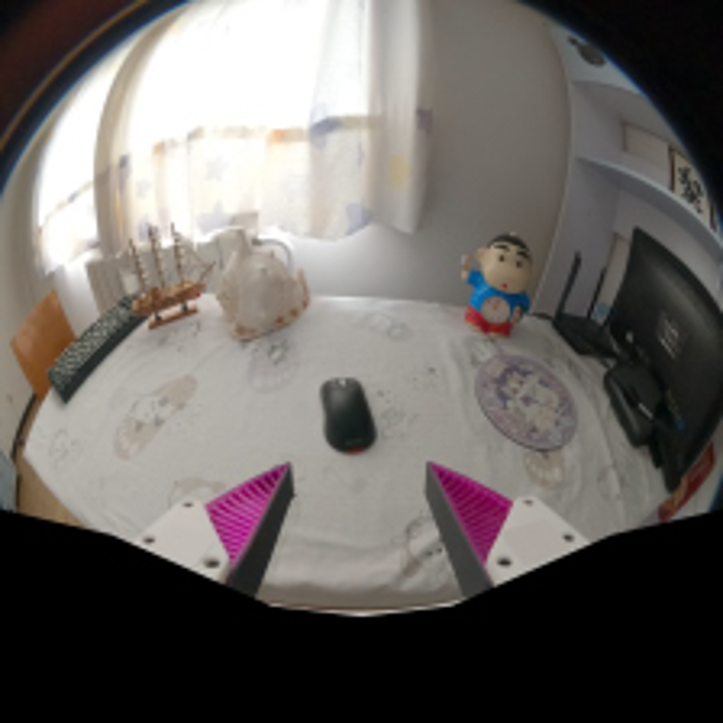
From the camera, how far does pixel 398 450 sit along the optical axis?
366 millimetres

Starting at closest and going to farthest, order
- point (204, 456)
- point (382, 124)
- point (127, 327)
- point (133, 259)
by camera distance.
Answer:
point (204, 456) < point (133, 259) < point (127, 327) < point (382, 124)

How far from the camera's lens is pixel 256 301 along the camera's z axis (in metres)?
0.48

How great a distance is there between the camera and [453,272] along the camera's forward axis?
0.85m

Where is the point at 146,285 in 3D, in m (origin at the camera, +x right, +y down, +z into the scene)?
(-0.460, -0.160, 0.455)

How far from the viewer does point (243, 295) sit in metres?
0.48

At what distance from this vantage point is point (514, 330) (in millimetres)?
607

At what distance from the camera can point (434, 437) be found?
38.4 centimetres

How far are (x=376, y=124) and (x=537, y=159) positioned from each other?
497mm

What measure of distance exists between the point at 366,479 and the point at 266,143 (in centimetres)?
75.8

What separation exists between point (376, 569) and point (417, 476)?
13.5 centimetres

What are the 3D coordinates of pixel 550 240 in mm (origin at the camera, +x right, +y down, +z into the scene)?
(624, -397, 714)

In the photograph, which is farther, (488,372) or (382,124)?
(382,124)

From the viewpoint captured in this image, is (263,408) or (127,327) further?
(127,327)

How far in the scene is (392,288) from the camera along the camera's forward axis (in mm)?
904

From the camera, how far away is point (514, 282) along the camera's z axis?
47.2 centimetres

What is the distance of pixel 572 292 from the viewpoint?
780mm

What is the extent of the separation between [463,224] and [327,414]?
701 mm

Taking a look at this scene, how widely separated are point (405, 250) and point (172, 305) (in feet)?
2.18

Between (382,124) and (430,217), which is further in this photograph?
(430,217)

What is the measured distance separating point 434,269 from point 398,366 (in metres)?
0.49

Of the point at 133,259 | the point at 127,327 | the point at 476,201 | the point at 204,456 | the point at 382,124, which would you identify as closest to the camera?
the point at 204,456

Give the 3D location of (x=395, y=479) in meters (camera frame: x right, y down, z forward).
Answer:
(0.042, 0.149, 0.332)
